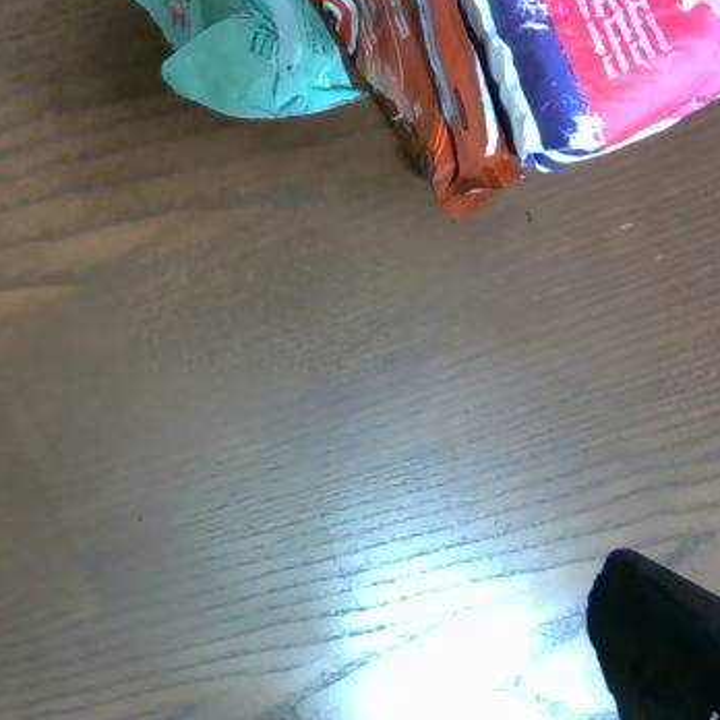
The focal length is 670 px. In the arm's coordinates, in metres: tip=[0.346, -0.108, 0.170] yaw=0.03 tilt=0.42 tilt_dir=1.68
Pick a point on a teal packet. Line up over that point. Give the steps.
Teal packet: at (238, 36)
Where the gripper would land: (278, 417)
Gap right in the image ≈ -0.014 m
Gap up in the image ≈ 0.131 m
Image right, in the arm's axes = (cos(yaw), sin(yaw)) = (cos(0.03), sin(0.03)) = (1.000, 0.030)
Image up, in the arm's axes = (-sin(yaw), cos(yaw)) = (-0.030, 1.000)
Move = gap right × image right + gap up × image up = -0.014 × (1.000, 0.030) + 0.131 × (-0.030, 1.000) = (-0.018, 0.131) m
New position = tip + move = (0.346, -0.108) + (-0.018, 0.131) = (0.328, 0.023) m
Length of the move = √((-0.018)² + 0.131²) = 0.132 m
Lined up to begin with (within 0.02 m)? 0.132 ≥ 0.02, so no
